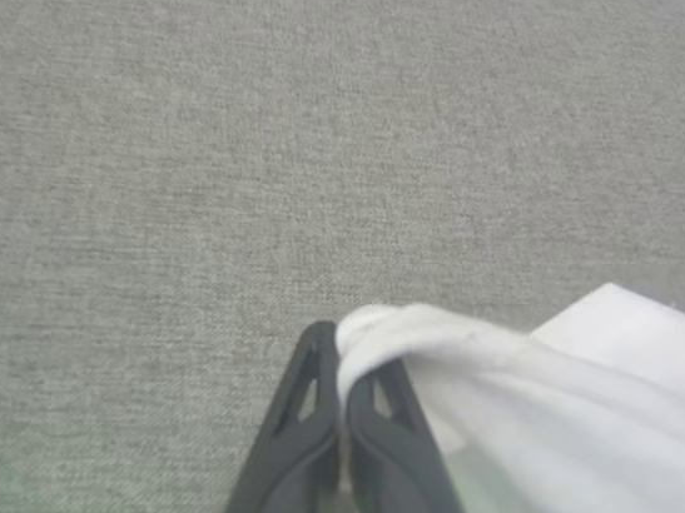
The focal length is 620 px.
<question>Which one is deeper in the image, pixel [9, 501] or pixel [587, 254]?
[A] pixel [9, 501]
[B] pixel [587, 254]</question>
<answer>B</answer>
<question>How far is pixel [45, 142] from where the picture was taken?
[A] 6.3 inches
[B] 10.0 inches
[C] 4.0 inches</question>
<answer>A</answer>
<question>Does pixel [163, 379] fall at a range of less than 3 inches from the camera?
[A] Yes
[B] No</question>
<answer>B</answer>
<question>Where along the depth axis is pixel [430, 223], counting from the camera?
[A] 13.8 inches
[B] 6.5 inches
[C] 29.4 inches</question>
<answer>B</answer>
